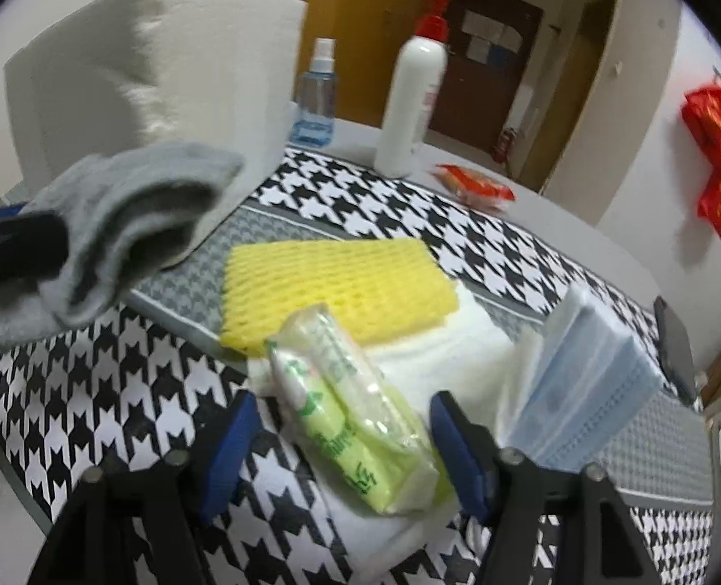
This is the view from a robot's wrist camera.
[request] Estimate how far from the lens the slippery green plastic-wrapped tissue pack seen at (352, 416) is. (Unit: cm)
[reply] Its depth is about 9.6 centimeters.
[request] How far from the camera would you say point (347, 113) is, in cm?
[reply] 153.8 centimeters, roughly.
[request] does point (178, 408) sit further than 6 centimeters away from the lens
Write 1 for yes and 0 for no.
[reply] 1
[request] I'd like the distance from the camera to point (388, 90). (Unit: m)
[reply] Around 2.040 meters.
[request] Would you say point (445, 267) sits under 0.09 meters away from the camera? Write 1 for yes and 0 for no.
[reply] 0
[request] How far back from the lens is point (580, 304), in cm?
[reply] About 8.5 centimeters.
